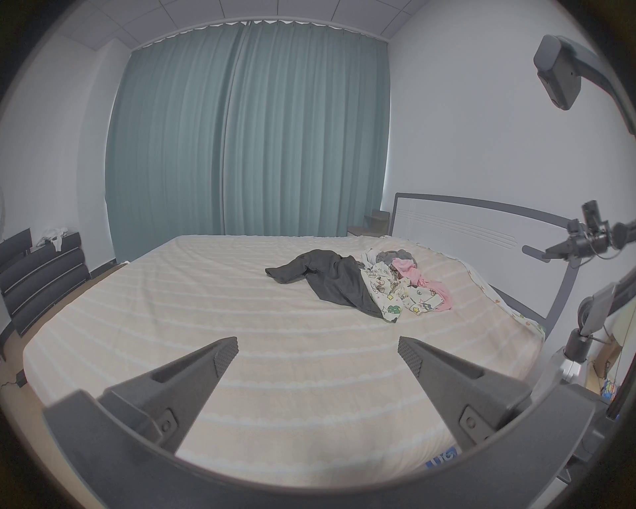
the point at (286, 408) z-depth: 9.2in.
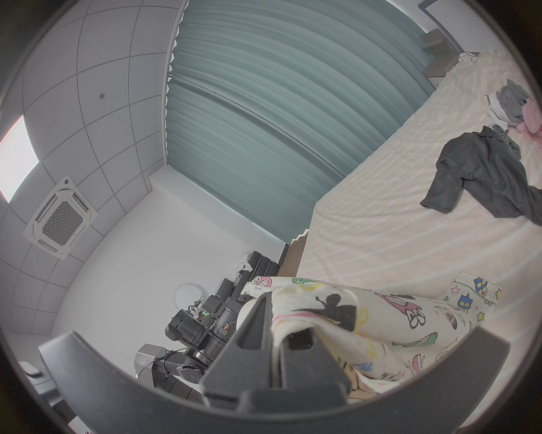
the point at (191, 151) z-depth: 79.3in.
